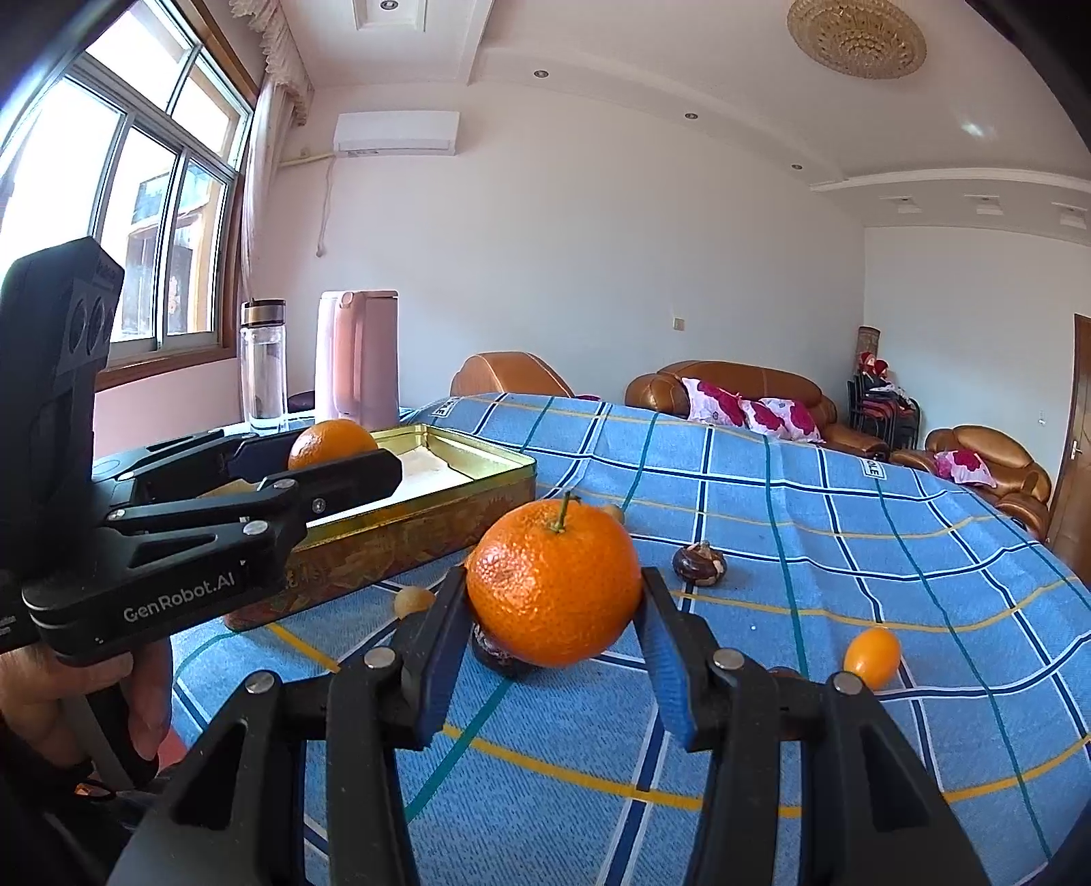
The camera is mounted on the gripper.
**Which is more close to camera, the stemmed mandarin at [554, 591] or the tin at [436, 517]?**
Going with the stemmed mandarin.

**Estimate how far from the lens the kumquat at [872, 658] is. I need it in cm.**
15.9 cm or so.

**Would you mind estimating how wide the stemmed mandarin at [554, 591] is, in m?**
Somewhere near 0.044 m.

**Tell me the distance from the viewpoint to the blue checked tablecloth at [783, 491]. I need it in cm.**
42.6 cm, roughly.

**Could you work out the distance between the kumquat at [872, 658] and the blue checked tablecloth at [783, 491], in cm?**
Somewhere around 29.3 cm.

